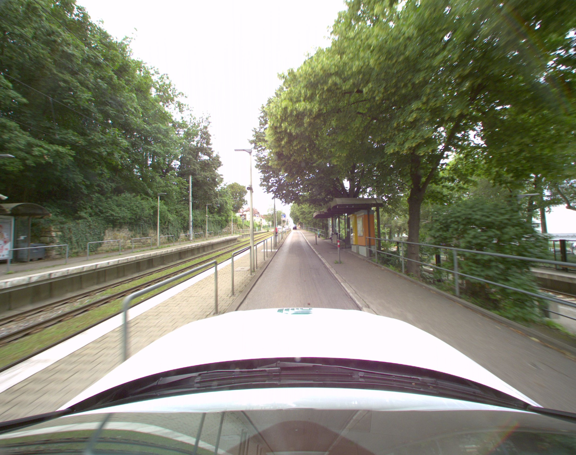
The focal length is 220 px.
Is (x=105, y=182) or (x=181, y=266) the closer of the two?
(x=181, y=266)

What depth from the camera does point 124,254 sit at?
1345 centimetres

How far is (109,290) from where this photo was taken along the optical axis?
9241 millimetres

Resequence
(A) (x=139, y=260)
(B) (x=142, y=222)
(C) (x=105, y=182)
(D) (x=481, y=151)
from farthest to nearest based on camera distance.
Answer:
1. (B) (x=142, y=222)
2. (C) (x=105, y=182)
3. (A) (x=139, y=260)
4. (D) (x=481, y=151)

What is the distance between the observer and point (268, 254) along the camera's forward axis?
1147cm

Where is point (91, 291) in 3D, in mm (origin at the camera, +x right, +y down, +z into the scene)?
(-8199, 2652, 8818)

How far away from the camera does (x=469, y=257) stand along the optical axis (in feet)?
13.7

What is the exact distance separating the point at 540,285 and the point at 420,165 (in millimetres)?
18080

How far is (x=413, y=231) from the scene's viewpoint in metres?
6.90

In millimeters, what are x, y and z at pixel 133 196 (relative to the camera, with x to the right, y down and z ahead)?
(-14941, -2741, 20348)

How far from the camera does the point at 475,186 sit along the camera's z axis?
743 cm

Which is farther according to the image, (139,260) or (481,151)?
(139,260)

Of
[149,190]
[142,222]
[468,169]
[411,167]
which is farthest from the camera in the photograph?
[149,190]

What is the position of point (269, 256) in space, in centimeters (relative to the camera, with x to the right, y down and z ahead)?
(-113, 150, 1071)

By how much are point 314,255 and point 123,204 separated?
1456 centimetres

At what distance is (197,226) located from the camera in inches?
1088

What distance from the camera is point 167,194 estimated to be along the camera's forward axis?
22271 millimetres

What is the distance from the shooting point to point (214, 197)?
3049 cm

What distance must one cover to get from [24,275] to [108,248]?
24.7 feet

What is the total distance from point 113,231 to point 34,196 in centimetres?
417

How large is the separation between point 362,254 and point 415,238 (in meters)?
3.14

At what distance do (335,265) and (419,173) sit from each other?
191 inches

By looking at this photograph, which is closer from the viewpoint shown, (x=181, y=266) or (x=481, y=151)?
(x=481, y=151)
